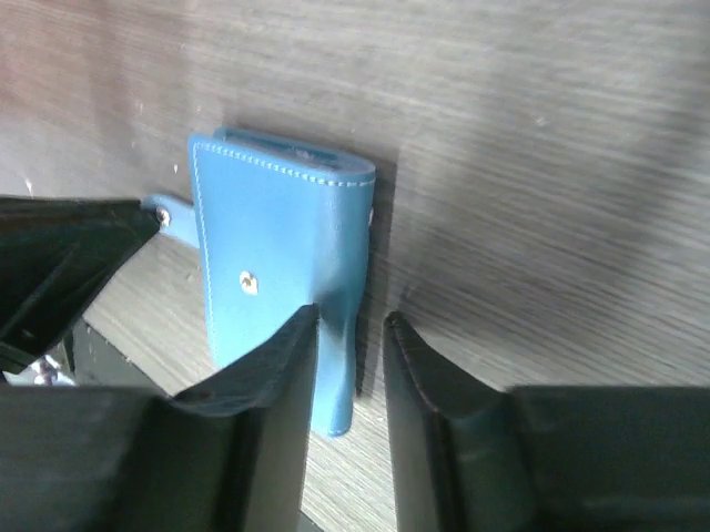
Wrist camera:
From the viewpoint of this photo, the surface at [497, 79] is 10.6 centimetres away.
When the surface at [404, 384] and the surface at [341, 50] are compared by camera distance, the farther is the surface at [341, 50].
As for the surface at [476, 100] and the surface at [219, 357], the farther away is the surface at [219, 357].
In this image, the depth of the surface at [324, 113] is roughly 14.0 centimetres.
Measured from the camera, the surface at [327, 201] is 12.9 centimetres away.
